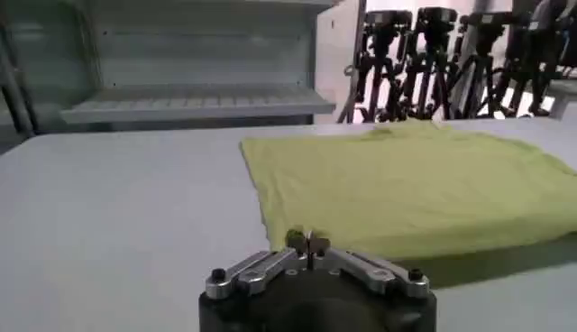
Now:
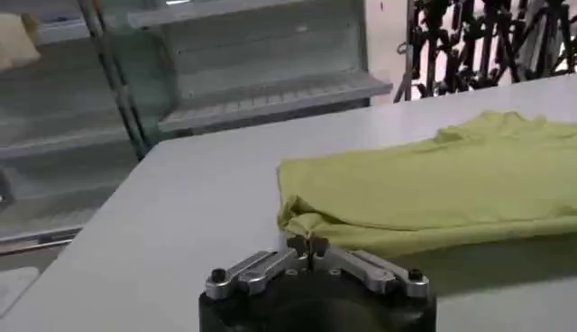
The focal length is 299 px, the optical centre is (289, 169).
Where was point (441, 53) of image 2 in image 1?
[385, 81]
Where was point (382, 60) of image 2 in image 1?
[329, 79]
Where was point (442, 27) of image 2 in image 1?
[387, 56]
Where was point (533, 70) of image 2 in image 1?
[461, 110]
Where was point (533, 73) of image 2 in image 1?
[461, 113]
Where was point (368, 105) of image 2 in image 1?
[311, 122]
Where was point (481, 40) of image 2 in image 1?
[421, 74]
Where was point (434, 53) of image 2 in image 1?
[378, 80]
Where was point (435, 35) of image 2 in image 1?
[381, 63]
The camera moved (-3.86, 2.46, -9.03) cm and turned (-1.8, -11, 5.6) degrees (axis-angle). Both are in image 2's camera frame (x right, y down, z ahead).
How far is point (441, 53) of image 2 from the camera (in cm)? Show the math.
Same point in image 1: (385, 81)
Lens distortion: small
Without the rotation = (385, 81) rotated by (1.8, 11, -5.6) degrees = (444, 50)
Shift in x = 444 - 441 = 3 px, too small to triangulate
Depth ≈ 127.2 cm
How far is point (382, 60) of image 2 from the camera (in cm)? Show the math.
Same point in image 1: (329, 79)
Lens distortion: small
Without the rotation = (329, 79) rotated by (1.8, 11, -5.6) degrees = (380, 58)
Shift in x = 380 - 382 = -2 px, too small to triangulate
Depth ≈ 145.3 cm
